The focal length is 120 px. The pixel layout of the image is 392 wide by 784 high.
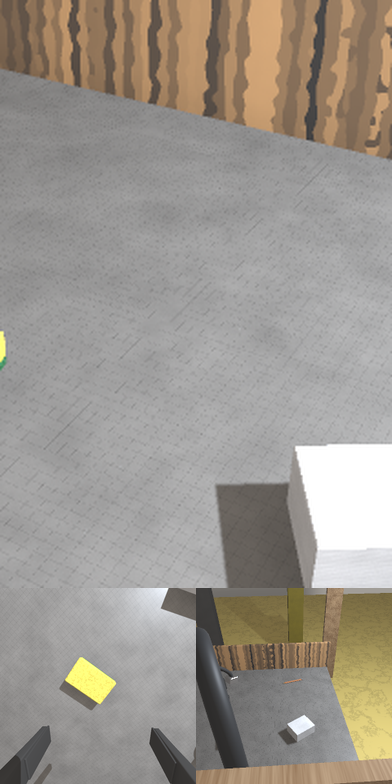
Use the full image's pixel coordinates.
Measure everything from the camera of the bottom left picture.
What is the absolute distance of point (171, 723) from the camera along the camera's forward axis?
30.4 centimetres

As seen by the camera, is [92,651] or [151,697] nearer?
[92,651]

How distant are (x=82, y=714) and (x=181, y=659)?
257mm

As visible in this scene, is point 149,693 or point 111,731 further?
point 111,731

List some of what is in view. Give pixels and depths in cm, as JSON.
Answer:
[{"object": "sponge", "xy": [90, 680], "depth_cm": 25.6}]

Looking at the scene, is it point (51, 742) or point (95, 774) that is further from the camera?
point (95, 774)

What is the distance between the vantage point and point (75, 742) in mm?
324

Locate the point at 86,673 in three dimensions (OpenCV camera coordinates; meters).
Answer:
(-0.023, -0.026, 0.252)

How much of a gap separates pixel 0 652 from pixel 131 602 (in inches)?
11.78

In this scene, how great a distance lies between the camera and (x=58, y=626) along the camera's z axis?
10.19 inches

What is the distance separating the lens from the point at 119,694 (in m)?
0.290

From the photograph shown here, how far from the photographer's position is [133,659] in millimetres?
271

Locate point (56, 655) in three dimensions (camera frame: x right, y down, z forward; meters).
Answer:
(-0.091, -0.068, 0.273)

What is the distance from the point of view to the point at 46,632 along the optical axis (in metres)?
0.262

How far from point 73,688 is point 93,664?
7.3 centimetres

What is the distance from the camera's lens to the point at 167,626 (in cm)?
25.4

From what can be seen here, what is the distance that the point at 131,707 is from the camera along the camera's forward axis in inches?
11.69

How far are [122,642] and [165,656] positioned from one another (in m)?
0.098
